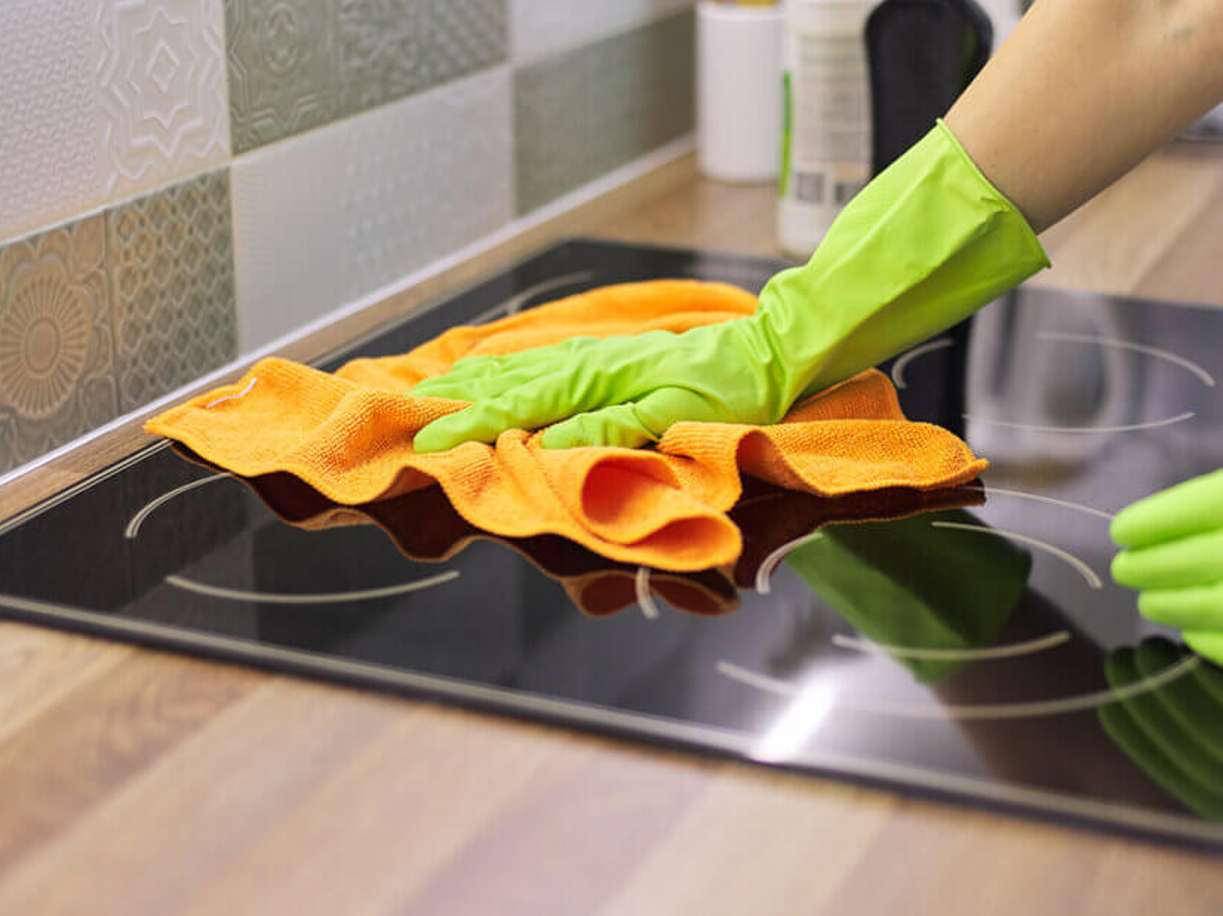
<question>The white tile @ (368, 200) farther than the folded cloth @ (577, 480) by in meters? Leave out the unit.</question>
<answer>0.334</answer>
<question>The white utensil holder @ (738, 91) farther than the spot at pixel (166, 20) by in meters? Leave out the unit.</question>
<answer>0.412</answer>
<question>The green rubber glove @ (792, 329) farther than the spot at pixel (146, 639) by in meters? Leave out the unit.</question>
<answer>0.156</answer>
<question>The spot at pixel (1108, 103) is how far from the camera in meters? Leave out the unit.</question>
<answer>1.029</answer>
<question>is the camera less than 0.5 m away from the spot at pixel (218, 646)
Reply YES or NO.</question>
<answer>NO</answer>
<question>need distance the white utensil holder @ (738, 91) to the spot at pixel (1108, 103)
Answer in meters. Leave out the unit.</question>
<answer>0.544</answer>
